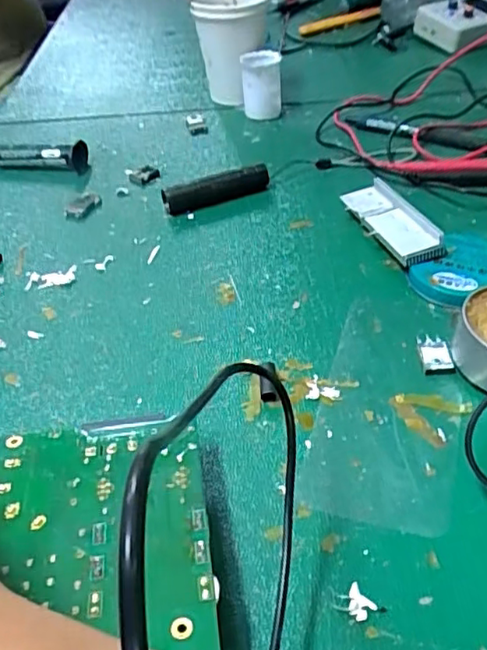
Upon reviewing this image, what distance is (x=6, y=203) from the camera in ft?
1.653

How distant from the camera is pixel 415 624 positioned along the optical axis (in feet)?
0.783

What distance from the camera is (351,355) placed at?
352 mm

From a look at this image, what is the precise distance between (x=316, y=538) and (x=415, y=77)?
508 millimetres

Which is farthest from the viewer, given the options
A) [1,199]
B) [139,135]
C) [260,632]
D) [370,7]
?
[370,7]

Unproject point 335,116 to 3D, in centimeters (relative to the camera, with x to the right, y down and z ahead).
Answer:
(8.4, -19.0, 56.9)

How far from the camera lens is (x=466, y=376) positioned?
0.329m

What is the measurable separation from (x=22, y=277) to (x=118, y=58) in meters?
0.404

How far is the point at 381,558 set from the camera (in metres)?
0.260

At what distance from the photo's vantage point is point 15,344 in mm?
377

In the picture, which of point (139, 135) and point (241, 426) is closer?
point (241, 426)

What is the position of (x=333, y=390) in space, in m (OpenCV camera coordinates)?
(0.049, 0.035, 0.332)

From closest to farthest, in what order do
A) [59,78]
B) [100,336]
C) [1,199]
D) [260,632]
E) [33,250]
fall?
[260,632] < [100,336] < [33,250] < [1,199] < [59,78]

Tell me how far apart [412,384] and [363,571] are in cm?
11.2

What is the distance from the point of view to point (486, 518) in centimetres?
27.0

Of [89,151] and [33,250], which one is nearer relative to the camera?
[33,250]

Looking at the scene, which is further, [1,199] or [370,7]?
[370,7]

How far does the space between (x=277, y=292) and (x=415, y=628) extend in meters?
0.217

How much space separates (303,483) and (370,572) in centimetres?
5.2

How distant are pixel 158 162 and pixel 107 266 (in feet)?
0.449

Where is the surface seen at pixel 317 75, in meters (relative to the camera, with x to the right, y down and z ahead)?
(0.077, -0.259, 0.649)

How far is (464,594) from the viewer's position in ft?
0.809

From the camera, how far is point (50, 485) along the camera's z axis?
26.5cm
